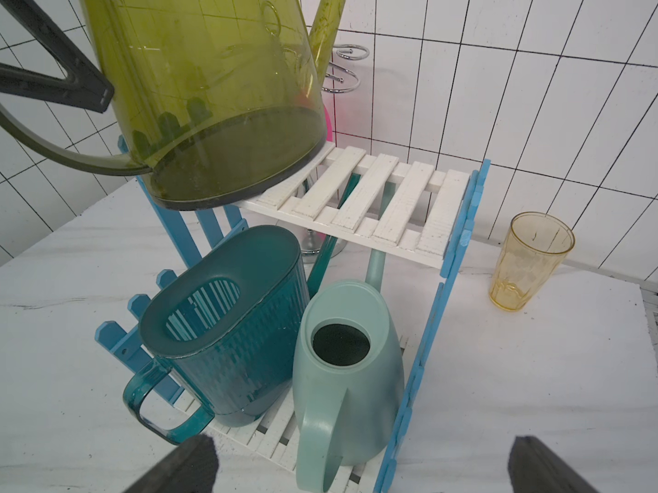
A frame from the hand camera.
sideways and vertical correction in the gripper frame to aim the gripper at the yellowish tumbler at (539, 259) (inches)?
9.2 inches right, 3.2 inches down
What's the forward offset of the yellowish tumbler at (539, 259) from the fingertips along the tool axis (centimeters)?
32.5 centimeters
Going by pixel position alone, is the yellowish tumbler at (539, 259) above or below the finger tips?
above
